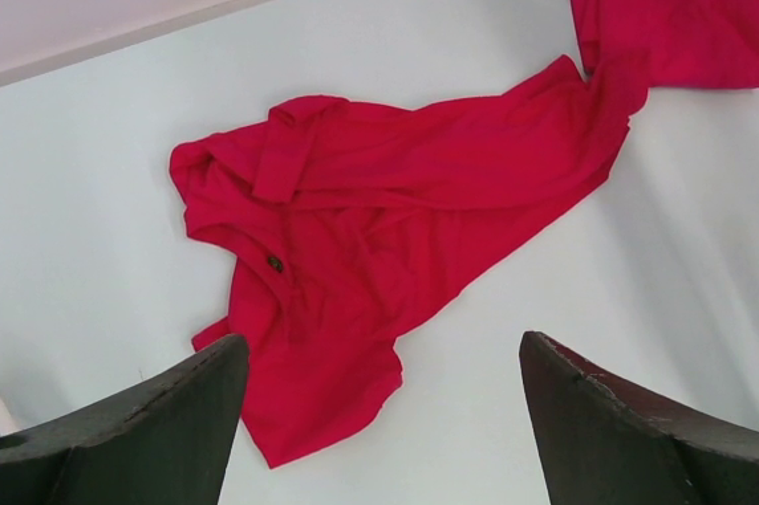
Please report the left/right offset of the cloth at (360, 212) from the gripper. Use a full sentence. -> The side-to-side move that centers the gripper on the cloth at (360, 212) is 2.8 centimetres to the left.
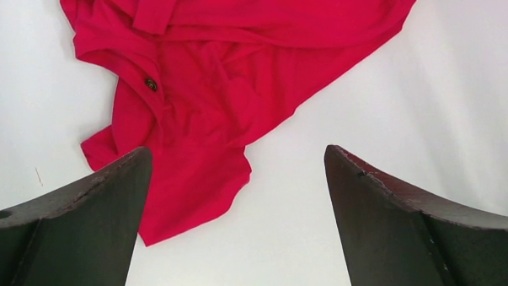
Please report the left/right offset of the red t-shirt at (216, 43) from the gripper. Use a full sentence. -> The side-to-side move that centers the gripper on the red t-shirt at (216, 43) is 3.1 centimetres to the left.
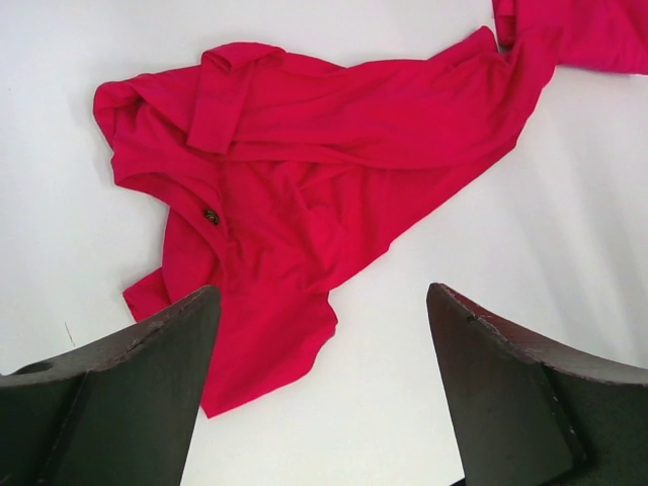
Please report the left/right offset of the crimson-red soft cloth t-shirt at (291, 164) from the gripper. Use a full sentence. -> The side-to-side move that centers the gripper on the crimson-red soft cloth t-shirt at (291, 164) is 3.7 centimetres to the left.
